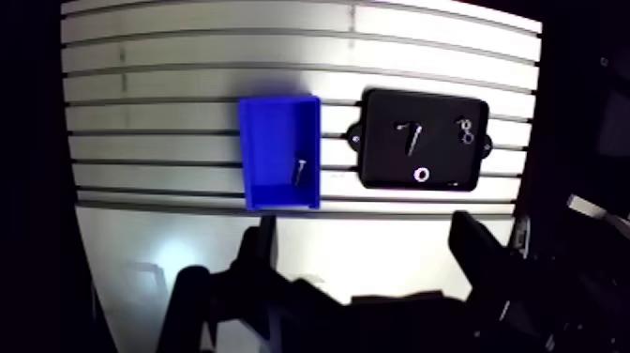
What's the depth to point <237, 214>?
22.1 in
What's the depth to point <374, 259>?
23.4 in
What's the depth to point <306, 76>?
19.7 in
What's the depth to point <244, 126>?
17.8 in
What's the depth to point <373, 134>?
20.7 in
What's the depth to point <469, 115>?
20.4 in
